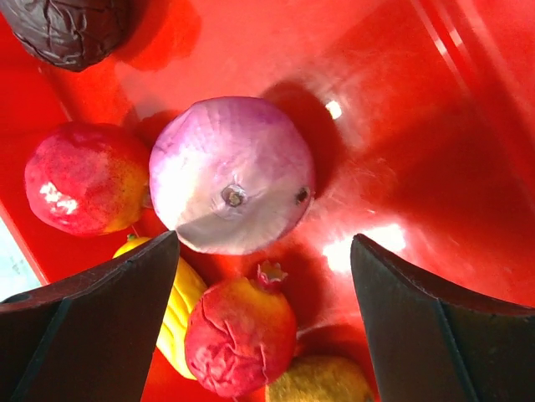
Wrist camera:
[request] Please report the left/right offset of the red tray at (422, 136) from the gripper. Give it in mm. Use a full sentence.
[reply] Seen from the wrist camera, the red tray at (422, 136) is offset from the fingertips by 72mm right.
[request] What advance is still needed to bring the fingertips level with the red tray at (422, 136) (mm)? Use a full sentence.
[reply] The approach depth from the fingertips to the red tray at (422, 136) is about 36mm.
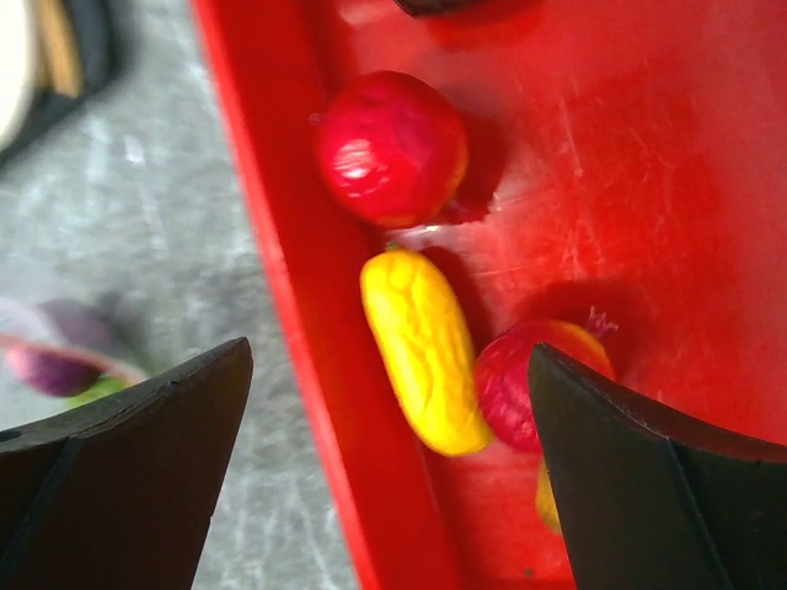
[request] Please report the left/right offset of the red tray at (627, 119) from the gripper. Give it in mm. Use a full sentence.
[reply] Seen from the wrist camera, the red tray at (627, 119) is offset from the fingertips by 115mm right.
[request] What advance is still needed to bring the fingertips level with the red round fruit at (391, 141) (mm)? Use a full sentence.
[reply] The approach depth from the fingertips to the red round fruit at (391, 141) is about 105mm.
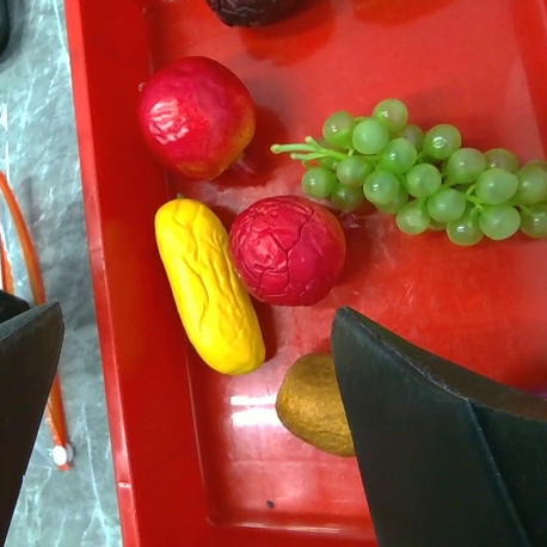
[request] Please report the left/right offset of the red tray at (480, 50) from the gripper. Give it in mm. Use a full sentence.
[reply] Seen from the wrist camera, the red tray at (480, 50) is offset from the fingertips by 163mm right.
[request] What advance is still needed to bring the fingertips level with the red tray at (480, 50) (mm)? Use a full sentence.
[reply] The approach depth from the fingertips to the red tray at (480, 50) is about 188mm.
